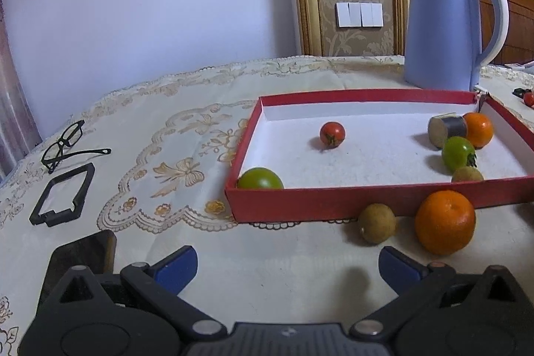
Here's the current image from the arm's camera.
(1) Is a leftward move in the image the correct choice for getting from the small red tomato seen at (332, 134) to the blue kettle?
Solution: No.
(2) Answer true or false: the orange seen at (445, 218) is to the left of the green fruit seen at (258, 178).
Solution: False.
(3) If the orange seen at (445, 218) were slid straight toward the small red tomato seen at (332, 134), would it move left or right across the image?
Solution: Left.
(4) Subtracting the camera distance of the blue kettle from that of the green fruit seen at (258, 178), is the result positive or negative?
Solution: Negative.
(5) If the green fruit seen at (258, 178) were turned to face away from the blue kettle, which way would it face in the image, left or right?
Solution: Left.
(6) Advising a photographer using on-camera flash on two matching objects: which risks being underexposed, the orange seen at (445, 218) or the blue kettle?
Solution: The blue kettle.
